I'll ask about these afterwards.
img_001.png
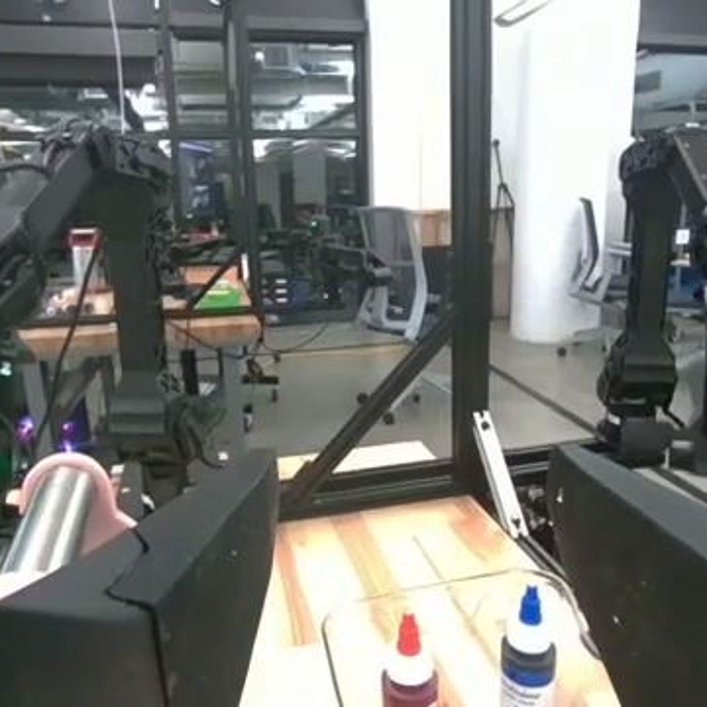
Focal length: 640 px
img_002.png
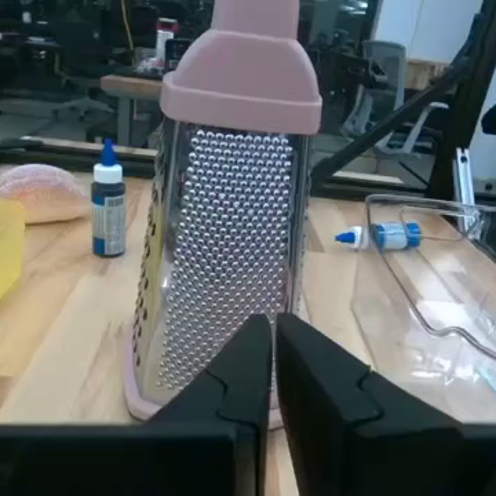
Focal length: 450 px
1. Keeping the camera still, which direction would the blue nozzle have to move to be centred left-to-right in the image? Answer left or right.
right
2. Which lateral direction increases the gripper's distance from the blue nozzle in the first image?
left
